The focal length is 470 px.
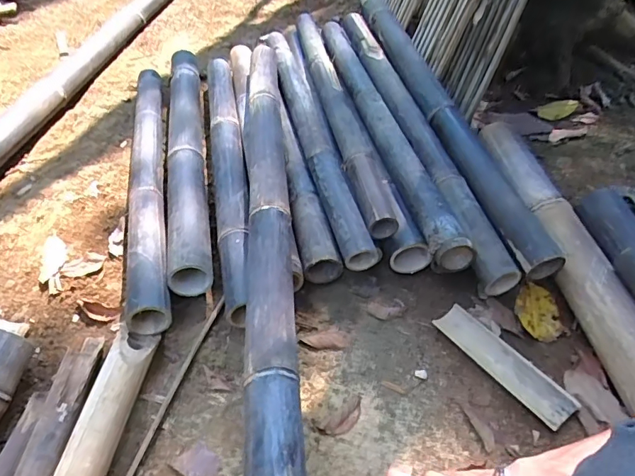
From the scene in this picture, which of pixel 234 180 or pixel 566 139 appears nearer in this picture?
pixel 234 180

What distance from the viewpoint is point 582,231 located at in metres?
0.849

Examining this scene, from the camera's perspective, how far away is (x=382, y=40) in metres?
1.193

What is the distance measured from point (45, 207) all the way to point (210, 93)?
19.00 inches

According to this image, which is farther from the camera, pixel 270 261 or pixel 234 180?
pixel 234 180

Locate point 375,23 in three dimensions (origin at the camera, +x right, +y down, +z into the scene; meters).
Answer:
(0.152, -0.559, 1.224)

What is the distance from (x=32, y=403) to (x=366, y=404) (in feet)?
1.598

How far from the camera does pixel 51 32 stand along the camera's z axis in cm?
178.8

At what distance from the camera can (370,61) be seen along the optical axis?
1139 mm

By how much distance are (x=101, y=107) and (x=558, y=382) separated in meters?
1.314

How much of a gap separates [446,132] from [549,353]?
1.523 feet

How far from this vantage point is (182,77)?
128.0 cm

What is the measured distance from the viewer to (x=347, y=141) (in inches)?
37.87

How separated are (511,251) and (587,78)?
36.75 inches

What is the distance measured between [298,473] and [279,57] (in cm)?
104.8

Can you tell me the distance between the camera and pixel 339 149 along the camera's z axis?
37.81 inches

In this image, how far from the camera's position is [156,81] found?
1.313m

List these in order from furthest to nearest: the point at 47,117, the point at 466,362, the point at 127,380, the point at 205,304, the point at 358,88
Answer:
the point at 47,117
the point at 358,88
the point at 205,304
the point at 466,362
the point at 127,380

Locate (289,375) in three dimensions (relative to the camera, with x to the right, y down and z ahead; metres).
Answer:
(-0.034, 0.169, 0.579)

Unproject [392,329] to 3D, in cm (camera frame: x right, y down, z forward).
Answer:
(12.7, 15.4, 79.8)

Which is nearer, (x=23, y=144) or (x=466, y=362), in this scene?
(x=466, y=362)

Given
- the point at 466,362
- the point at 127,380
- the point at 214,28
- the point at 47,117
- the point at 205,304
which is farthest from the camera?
the point at 214,28

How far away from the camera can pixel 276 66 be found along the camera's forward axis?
3.909 feet
